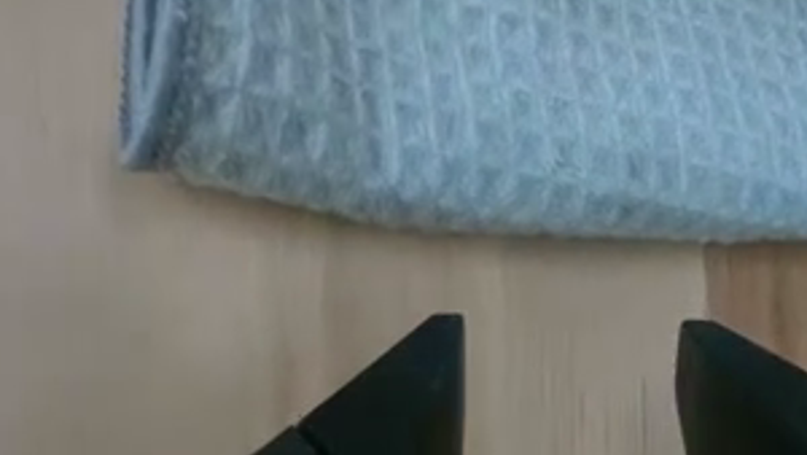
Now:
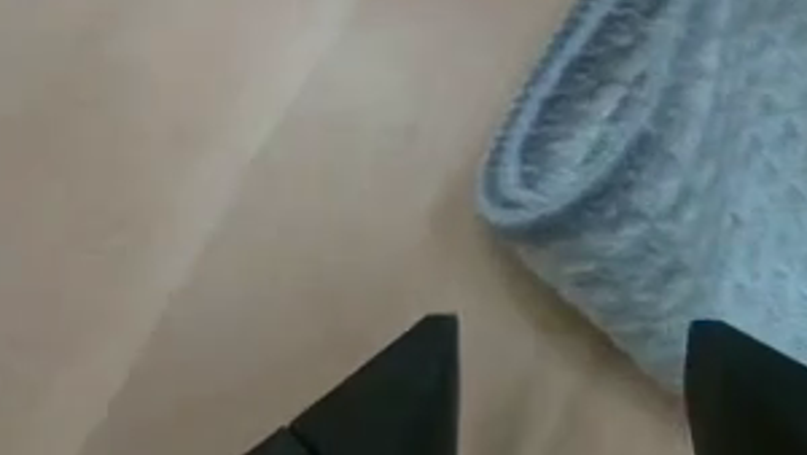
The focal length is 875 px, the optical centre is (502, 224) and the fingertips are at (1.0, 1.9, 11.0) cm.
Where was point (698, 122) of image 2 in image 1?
out of view
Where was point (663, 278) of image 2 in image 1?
[296, 134]
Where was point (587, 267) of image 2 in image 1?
[221, 158]
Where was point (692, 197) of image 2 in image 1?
[277, 53]
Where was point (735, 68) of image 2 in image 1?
out of view
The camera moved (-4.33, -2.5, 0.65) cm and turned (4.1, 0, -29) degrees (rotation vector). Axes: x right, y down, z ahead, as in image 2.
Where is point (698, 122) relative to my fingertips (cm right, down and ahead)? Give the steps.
Same point in image 1: out of view, so can't triangulate
Depth ~ 12.2 cm
Right of the camera = (x - centre x) * depth / focal length = (698 - 502) * 12.2 / 875 = 2.7 cm
Down from the camera = (y - centre y) * depth / focal length = (122 - 224) * 12.2 / 875 = -1.4 cm
From the fingertips = (right, down, depth) - fingertips = (2.7, -1.4, 12.2) - (1.0, 1.9, 11.0) = (1.7, -3.3, 1.2) cm
Is that point where the fingertips would close? no
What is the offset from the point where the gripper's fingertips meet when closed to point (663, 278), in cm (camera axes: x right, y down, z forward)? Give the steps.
Same point in image 1: (296, 134)
Lens distortion: small
Corrected for the turn = (296, 134) rotated by (-4.1, 0, 29) degrees = (351, 107)
Disparity in x = 351 - 663 = -312 px
Pixels from centre = 351 - 502 = -151 px
Depth = (focal length * move right - pixels from centre * move ahead) / disparity = (875 * (-4.33) - (-151) * 0.65) / (-312) = (-3788.75 - (-98.15)) / (-312) = -3690.6 / (-312) = 11.8 cm
Right of the camera = (x - centre x) * depth / focal length = (663 - 502) * 11.8 / 875 = 2.2 cm
Down from the camera = (y - centre y) * depth / focal length = (278 - 224) * 11.8 / 875 = 0.7 cm
From the fingertips = (right, down, depth) - fingertips = (2.2, 0.7, 11.8) - (1.0, 1.9, 11.0) = (1.2, -1.2, 0.8) cm
Is that point where the fingertips would close? maybe
